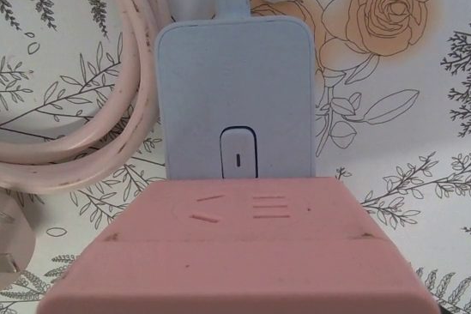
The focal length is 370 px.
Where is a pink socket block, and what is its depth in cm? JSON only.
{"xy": [245, 274], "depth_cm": 5.6}
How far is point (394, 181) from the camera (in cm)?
13.4
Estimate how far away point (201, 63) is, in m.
0.099
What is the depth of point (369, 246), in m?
0.064
